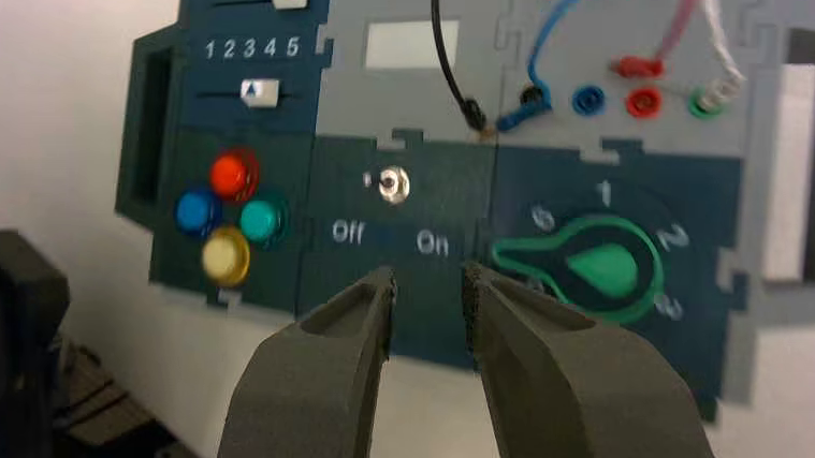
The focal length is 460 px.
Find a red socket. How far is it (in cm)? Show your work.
Position in the image: (642, 104)
Endpoints: (626, 102), (661, 102)
Size in pixels = 661 - 626 = 35 px
Physical size: about 1.4 cm
Distance from the camera = focal length * physical size / size in pixels = 460 * 1.4 / 35 = 18.4 cm
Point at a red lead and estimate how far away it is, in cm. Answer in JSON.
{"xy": [682, 19], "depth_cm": 19.3}
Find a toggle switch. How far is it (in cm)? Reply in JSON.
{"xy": [393, 183], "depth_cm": 23.0}
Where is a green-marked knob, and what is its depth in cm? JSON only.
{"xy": [605, 268], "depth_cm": 17.8}
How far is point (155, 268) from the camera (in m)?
0.284
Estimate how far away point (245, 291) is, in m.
0.260
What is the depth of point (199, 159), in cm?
27.6
